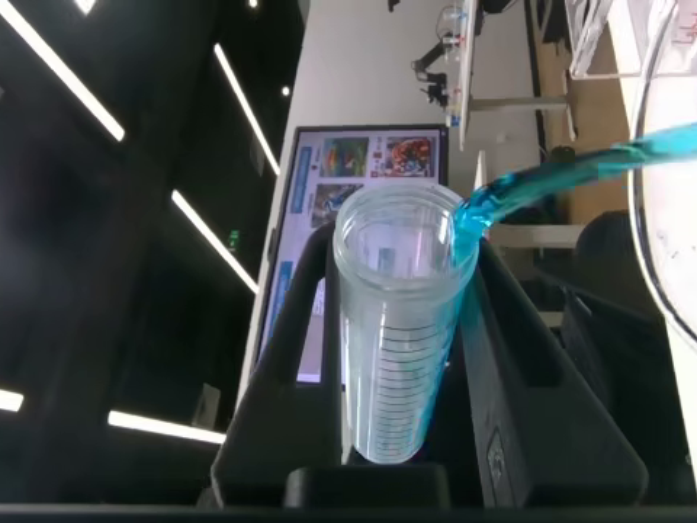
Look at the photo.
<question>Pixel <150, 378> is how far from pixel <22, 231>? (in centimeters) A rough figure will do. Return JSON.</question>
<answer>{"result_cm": 163}</answer>
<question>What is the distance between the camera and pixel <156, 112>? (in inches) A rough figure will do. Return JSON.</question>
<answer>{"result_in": 183}</answer>
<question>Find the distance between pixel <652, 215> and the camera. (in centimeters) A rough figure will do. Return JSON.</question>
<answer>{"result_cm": 32}</answer>
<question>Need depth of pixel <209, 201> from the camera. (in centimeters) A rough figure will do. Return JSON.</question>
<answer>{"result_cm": 502}</answer>
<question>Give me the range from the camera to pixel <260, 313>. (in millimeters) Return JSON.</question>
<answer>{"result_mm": 3403}</answer>
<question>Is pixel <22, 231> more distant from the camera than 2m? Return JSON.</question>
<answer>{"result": true}</answer>
